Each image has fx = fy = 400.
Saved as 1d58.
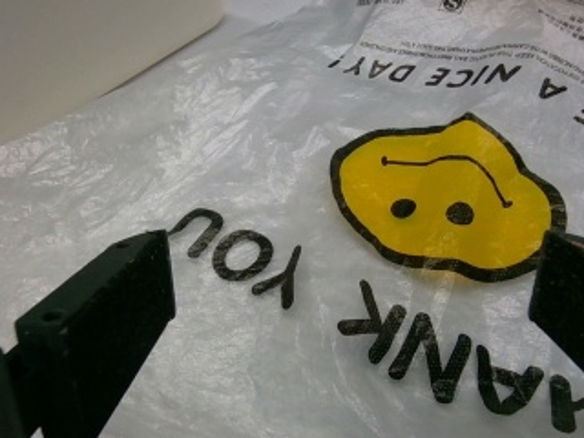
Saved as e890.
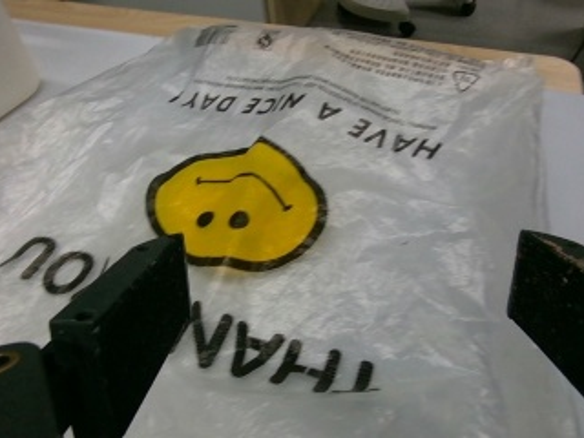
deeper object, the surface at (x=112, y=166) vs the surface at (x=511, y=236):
the surface at (x=112, y=166)
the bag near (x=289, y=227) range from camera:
219 mm
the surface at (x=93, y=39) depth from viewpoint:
409 mm
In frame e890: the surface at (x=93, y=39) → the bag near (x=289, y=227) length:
333 mm
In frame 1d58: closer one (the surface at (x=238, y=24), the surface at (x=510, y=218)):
the surface at (x=510, y=218)
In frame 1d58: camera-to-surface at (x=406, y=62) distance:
249 mm
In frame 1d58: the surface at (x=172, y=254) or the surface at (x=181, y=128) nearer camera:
the surface at (x=172, y=254)
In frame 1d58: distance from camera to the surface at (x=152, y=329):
85 mm
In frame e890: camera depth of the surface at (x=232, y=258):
212 mm
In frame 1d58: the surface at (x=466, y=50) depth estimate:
236 mm
